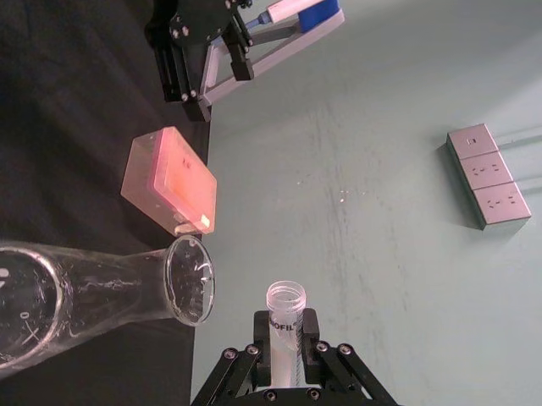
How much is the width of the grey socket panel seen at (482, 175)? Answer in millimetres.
95 millimetres

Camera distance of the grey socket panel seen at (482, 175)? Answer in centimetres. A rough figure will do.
74 centimetres

